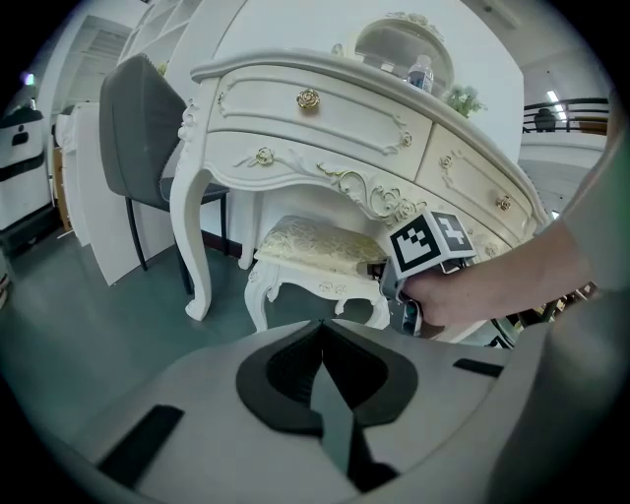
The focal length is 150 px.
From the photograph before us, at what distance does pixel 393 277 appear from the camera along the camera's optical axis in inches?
6.72

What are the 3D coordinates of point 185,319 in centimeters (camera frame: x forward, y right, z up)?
(43.6, -51.6, -27.6)

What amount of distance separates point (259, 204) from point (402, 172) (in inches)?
24.29

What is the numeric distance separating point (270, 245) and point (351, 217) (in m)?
0.472

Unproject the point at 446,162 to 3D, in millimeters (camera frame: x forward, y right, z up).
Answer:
(192, 227, 152)

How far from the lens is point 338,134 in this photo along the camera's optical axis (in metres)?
0.196

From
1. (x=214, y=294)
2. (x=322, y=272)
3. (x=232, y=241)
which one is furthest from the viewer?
(x=232, y=241)

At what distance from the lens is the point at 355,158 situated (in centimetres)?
21.4

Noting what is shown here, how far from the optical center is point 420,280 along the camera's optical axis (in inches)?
5.99

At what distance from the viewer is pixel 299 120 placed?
0.183 metres

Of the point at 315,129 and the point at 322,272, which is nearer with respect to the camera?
the point at 315,129

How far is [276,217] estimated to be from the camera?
709 mm

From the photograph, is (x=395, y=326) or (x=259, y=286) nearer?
(x=395, y=326)

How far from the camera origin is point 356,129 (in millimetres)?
191

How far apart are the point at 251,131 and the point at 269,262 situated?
0.829ft

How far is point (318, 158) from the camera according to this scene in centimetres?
21.3

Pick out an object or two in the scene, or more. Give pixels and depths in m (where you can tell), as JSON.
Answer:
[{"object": "bottle", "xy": [419, 74]}, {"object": "grey chair", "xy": [138, 128]}, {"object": "stool", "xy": [320, 246], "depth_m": 0.335}, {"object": "table", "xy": [325, 118], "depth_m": 0.184}]

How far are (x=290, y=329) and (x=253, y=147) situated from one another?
257mm
